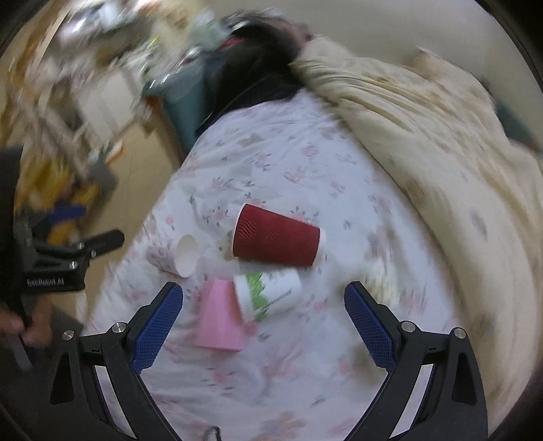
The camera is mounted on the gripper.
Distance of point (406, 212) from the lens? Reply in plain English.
Somewhere near 33.8 centimetres.
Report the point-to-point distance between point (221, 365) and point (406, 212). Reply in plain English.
They're about 41.8 centimetres apart.
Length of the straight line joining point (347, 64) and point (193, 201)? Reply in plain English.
91.5 centimetres or so.
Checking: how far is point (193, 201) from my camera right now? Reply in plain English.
Around 41.3 centimetres.
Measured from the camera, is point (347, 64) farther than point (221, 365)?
yes
